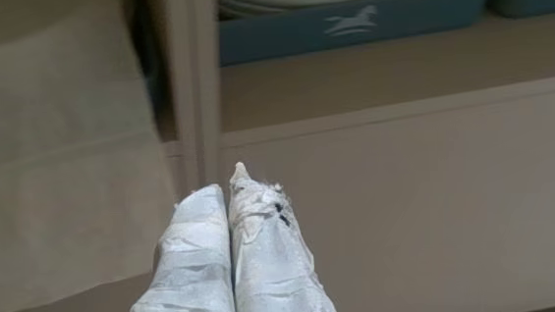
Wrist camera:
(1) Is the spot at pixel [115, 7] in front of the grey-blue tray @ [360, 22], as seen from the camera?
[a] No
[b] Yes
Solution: b
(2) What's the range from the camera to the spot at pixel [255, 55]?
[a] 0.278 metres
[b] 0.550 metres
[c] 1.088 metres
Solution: b
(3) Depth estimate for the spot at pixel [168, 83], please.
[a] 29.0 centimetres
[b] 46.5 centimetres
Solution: b
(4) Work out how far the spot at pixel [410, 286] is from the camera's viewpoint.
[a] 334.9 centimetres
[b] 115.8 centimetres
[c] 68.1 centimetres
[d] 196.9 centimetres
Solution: c
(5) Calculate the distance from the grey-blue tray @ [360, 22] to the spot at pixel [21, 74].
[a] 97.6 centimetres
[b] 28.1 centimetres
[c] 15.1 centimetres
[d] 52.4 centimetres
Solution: b
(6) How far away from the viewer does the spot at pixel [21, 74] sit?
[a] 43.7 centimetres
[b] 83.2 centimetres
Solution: a
